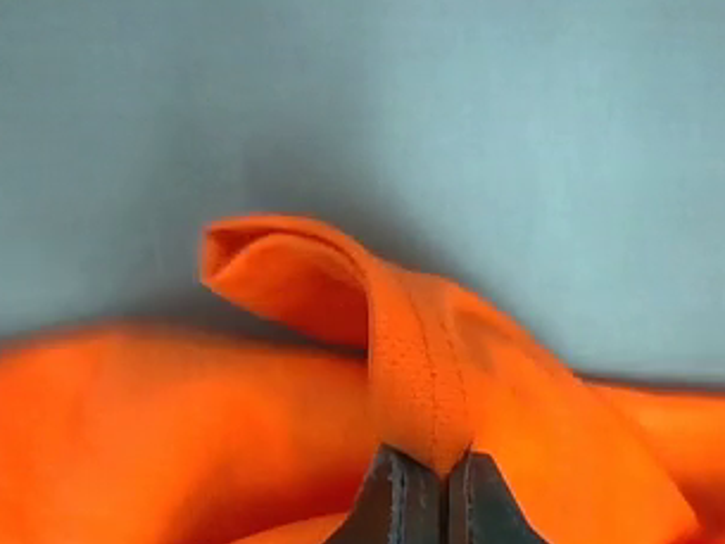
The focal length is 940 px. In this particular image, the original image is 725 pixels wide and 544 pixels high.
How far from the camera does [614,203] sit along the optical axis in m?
0.20

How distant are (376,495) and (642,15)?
0.13 meters

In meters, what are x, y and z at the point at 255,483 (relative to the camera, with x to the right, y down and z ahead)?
(-0.021, 0.042, 0.185)

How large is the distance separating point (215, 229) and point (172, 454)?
0.04 metres

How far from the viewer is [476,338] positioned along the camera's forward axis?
17.9 cm

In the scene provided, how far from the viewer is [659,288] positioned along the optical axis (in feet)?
0.70

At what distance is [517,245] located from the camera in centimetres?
20.4

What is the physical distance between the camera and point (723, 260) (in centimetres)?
21.4

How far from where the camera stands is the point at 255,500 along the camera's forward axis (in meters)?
0.19

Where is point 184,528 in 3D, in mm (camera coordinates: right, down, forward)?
(-35, 51, 185)

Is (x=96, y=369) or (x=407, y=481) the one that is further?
(x=96, y=369)

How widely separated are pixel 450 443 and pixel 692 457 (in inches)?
4.45

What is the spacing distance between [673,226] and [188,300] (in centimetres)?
10.8

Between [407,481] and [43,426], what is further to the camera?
[43,426]

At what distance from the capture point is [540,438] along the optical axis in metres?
0.18

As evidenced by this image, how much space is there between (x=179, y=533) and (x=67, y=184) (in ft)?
0.23

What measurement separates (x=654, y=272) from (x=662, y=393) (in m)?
0.03

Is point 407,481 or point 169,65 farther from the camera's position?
point 169,65

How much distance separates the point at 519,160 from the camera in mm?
198

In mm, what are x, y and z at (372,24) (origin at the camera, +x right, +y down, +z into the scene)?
(2, -47, 185)

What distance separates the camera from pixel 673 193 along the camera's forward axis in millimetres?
207
